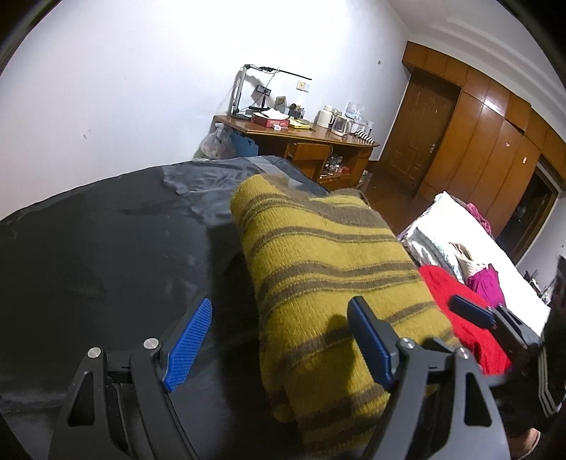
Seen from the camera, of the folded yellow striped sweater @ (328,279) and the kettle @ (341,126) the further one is the kettle.
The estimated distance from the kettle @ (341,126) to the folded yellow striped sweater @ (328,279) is 2170mm.
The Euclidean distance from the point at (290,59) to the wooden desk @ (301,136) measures 783mm.
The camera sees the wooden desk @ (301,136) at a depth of 1374mm.
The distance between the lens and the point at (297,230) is 161mm.
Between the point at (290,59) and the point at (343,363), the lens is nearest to the point at (343,363).
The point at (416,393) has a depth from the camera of 43mm.
